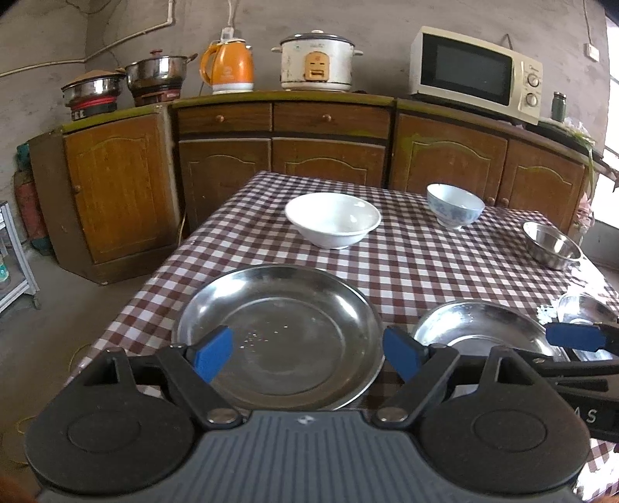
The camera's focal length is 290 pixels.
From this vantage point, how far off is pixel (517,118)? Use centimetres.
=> 69.3 cm
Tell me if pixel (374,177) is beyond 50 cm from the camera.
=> yep
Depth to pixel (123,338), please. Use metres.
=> 0.263 m
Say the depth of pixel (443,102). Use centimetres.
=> 77.5 cm
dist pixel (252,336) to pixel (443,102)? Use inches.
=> 36.5 in
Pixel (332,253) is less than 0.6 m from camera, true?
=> yep
